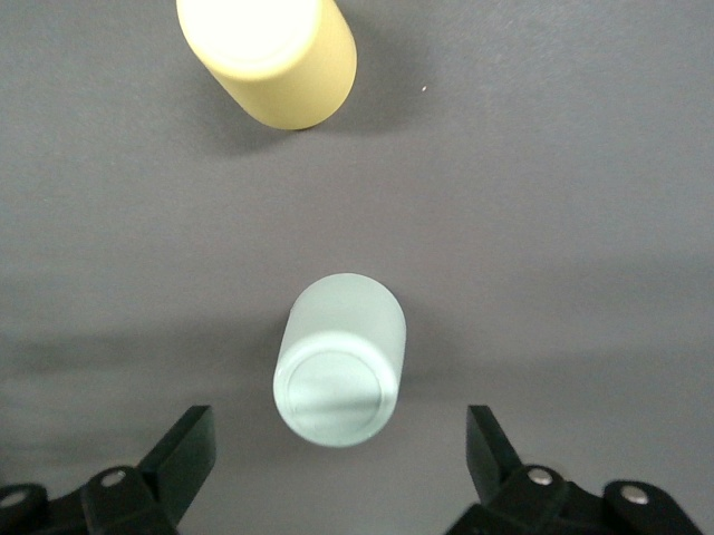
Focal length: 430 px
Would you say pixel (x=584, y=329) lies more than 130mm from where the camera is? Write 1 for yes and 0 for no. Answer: 1
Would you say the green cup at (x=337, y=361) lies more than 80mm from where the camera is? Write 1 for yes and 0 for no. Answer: 1
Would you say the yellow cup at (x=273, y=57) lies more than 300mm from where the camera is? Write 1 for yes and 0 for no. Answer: 0
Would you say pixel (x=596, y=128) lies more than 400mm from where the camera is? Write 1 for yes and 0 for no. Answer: 0
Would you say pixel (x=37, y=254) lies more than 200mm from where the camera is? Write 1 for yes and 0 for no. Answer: 1
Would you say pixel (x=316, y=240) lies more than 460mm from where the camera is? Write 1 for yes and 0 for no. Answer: 0
